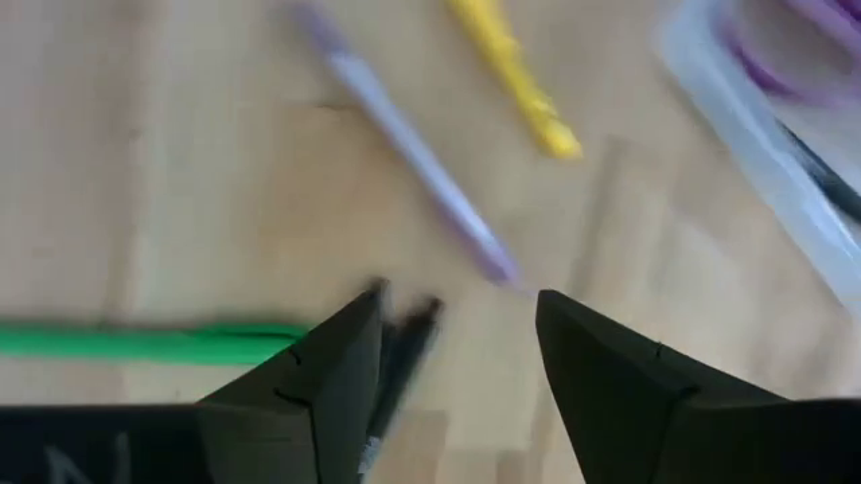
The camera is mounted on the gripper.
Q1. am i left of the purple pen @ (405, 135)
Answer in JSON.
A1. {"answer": false}

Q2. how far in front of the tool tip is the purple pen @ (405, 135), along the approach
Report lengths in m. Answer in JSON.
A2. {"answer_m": 0.084}

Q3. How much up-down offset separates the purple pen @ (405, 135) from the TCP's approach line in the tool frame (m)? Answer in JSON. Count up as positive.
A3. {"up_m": 0.035}

